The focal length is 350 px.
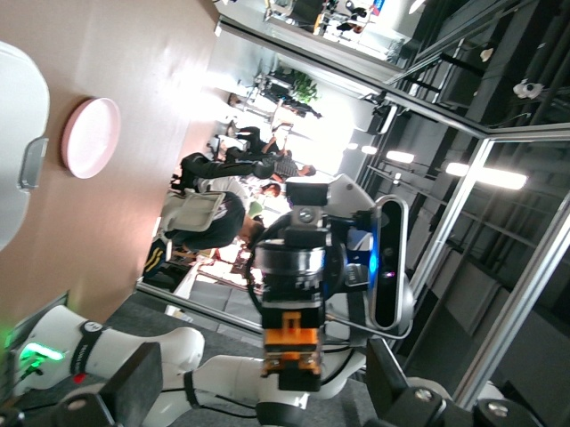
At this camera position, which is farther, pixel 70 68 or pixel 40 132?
pixel 70 68

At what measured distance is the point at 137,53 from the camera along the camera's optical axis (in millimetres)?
846

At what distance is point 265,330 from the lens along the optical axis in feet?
1.06

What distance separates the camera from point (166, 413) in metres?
0.77

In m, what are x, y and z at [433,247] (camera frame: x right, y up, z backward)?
(0.604, -0.127, -1.430)

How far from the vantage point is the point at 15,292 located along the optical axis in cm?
71.6

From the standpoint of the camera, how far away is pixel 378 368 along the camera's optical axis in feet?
0.42

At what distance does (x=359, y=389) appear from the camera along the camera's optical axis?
1.54 meters

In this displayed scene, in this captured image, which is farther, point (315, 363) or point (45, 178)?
point (45, 178)

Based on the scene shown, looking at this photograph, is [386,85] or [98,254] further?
[386,85]

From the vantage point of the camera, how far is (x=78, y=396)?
106 mm

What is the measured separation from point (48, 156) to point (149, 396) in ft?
2.28

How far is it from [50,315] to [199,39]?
98.5 centimetres

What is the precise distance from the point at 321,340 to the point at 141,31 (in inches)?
33.26

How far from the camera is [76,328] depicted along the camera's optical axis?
2.770 feet

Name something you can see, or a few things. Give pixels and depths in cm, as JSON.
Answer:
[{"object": "box", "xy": [18, 133], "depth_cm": 36.8}]

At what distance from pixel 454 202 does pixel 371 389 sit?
59.63 inches

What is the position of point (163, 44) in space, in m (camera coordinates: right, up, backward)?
(-0.350, 0.487, -0.960)
